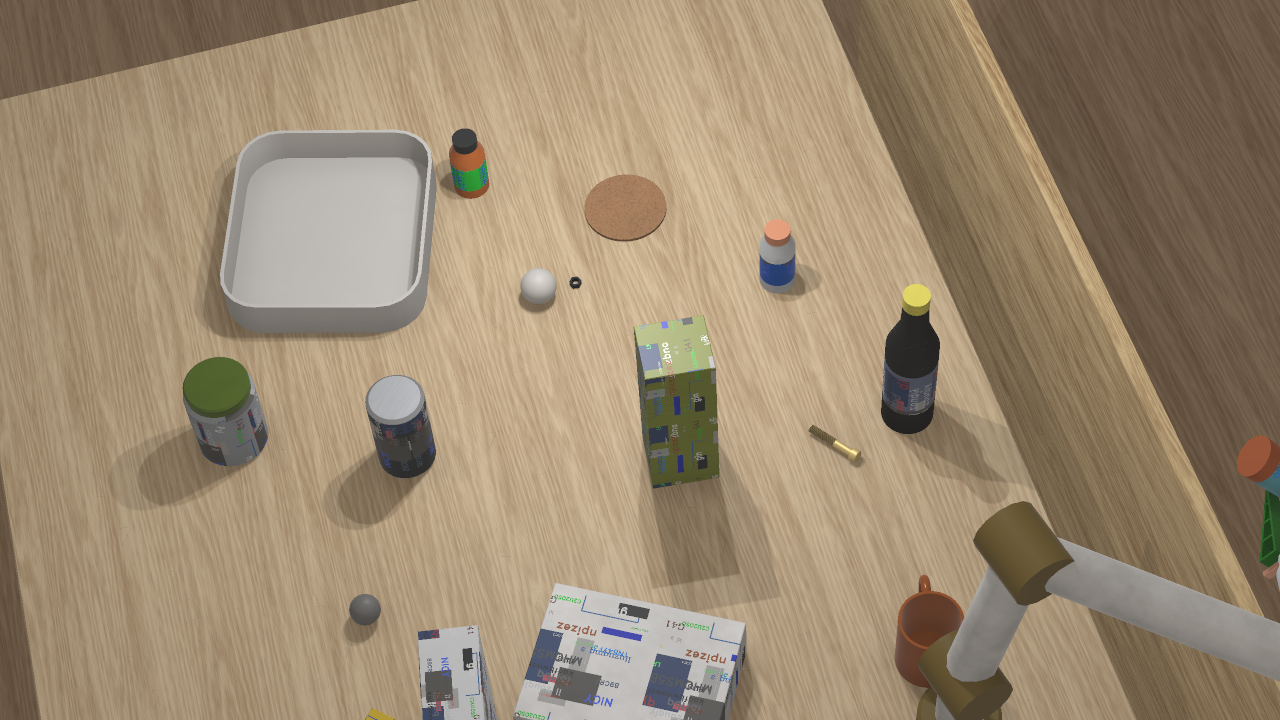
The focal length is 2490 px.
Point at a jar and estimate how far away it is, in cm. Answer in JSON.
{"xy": [224, 411], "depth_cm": 276.8}
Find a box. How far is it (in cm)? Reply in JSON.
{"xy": [678, 401], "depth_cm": 267.8}
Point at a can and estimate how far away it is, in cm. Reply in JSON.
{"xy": [400, 426], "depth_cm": 274.6}
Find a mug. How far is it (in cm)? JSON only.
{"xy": [923, 628], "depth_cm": 269.4}
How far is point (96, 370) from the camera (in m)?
2.94
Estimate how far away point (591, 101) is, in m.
3.14
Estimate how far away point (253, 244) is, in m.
3.03
